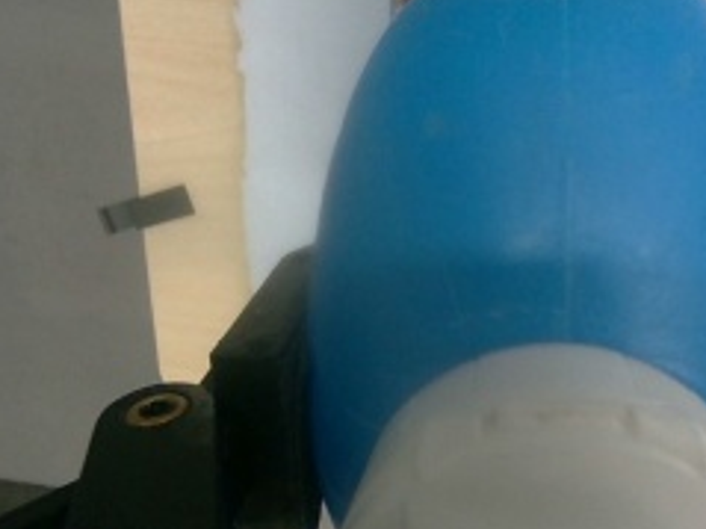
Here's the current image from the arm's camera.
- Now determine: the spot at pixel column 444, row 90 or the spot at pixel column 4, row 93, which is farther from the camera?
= spot at pixel column 4, row 93
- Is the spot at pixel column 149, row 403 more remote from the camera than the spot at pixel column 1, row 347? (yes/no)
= No.
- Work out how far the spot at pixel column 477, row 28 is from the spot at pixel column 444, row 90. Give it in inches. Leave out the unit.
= 0.4
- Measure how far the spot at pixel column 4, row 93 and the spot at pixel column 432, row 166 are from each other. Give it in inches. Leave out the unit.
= 50.6
